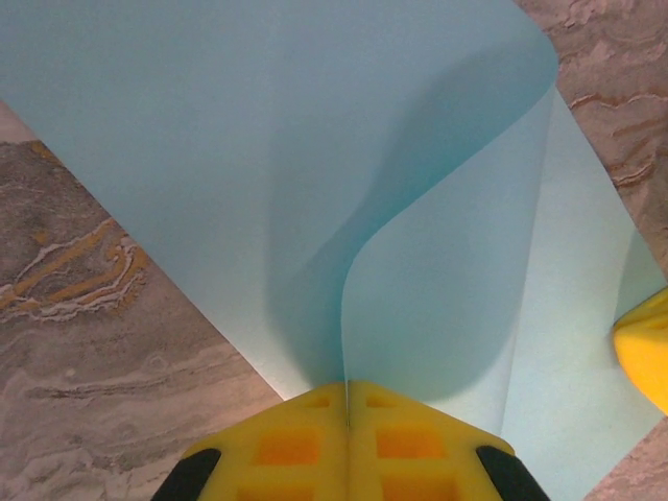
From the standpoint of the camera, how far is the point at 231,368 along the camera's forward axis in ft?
0.300

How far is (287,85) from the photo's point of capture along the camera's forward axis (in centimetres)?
8.6

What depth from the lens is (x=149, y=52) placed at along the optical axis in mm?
80

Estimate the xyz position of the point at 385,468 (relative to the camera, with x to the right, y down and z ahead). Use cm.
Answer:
(0.7, 3.1, 5.9)

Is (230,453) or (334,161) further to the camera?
(334,161)

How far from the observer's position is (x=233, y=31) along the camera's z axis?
0.270 ft

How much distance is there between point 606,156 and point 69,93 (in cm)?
12.5

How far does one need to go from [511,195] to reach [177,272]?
0.080 metres

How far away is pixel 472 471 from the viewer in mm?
57

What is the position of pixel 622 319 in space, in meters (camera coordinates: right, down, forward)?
(0.078, 0.019, 0.112)

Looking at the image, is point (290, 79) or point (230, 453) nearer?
point (230, 453)

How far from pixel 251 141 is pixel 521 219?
2.65 inches

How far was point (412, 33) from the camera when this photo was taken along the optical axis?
9.0 centimetres

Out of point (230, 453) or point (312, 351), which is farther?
point (312, 351)

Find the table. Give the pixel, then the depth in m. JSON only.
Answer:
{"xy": [85, 344], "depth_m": 0.084}

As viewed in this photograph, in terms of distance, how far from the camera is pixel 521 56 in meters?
0.096

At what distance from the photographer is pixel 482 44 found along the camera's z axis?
94 millimetres
